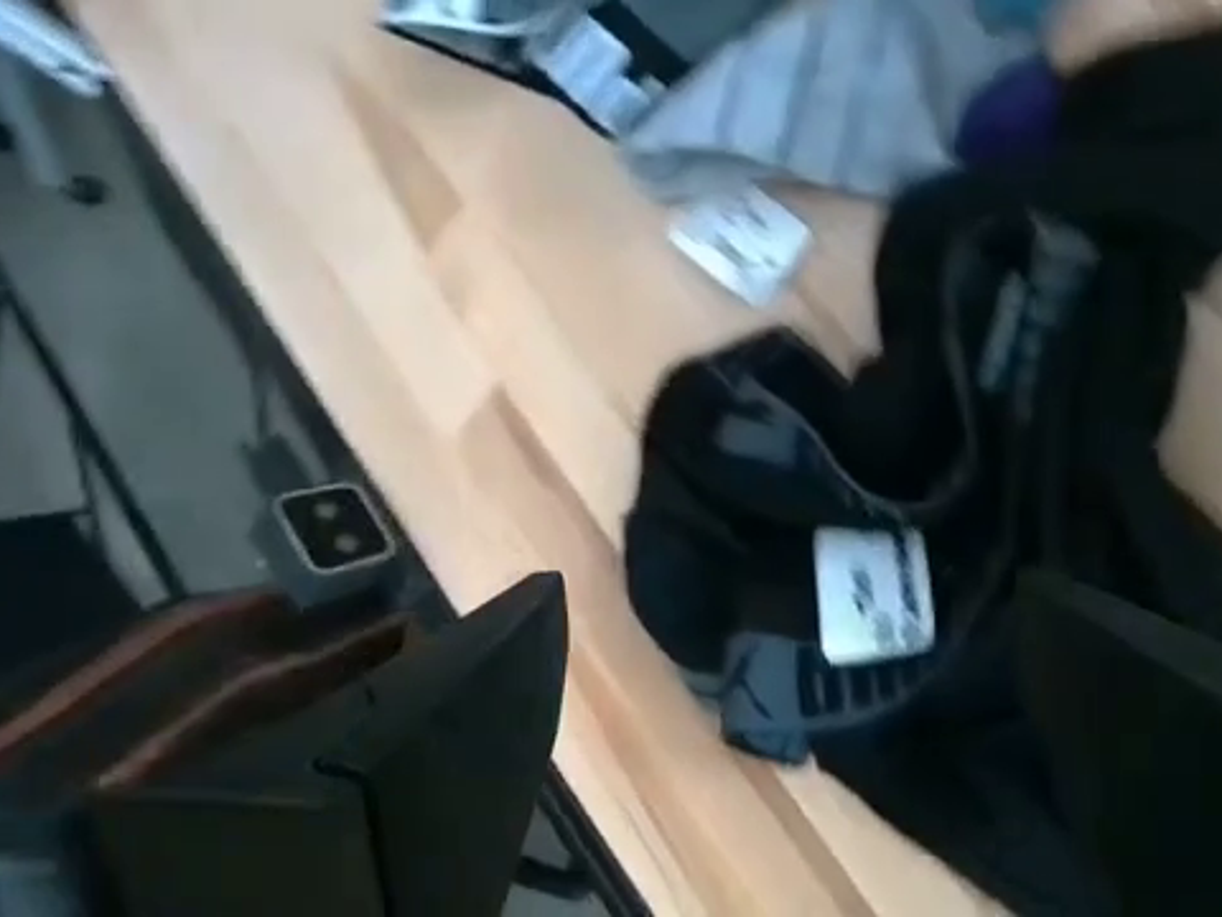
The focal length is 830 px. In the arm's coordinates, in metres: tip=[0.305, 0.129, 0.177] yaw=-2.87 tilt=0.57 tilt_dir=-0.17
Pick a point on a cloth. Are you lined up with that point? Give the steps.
Cloth: pixel (978, 441)
Going straight down, the gripper lands at: (1013, 474)
Offset right in the picture ≈ -0.010 m
Offset up in the picture ≈ 0.008 m
Picture right, in the arm's axes = (cos(yaw), sin(yaw)) = (cos(-2.87), sin(-2.87)) = (-0.963, -0.268)
Picture up, in the arm's axes = (-sin(yaw), cos(yaw)) = (0.268, -0.963)
Move = offset right × picture right + offset up × picture up = -0.010 × (-0.963, -0.268) + 0.008 × (0.268, -0.963) = (0.012, -0.005) m
Goal = tip + move = (0.305, 0.129) + (0.012, -0.005) = (0.317, 0.124) m
Distance to move = √(0.012² + (-0.005)²) = 0.013 m
Lined up (within 0.02 m)? 0.013 < 0.02, so yes
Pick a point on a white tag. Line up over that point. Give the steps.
White tag: pixel (877, 615)
Going straight down, the gripper lands at: (1013, 474)
Offset right in the picture ≈ -0.039 m
Offset up in the picture ≈ -0.047 m
Picture right, in the arm's axes = (cos(yaw), sin(yaw)) = (cos(-2.87), sin(-2.87)) = (-0.963, -0.268)
Picture up, in the arm's axes = (-sin(yaw), cos(yaw)) = (0.268, -0.963)
Move = offset right × picture right + offset up × picture up = -0.039 × (-0.963, -0.268) + (-0.047) × (0.268, -0.963) = (0.025, 0.056) m
Goal = tip + move = (0.305, 0.129) + (0.025, 0.056) = (0.330, 0.185) m
Distance to move = √(0.025² + 0.056²) = 0.061 m
Lined up before the move (within 0.02 m)? 0.061 ≥ 0.02, so no
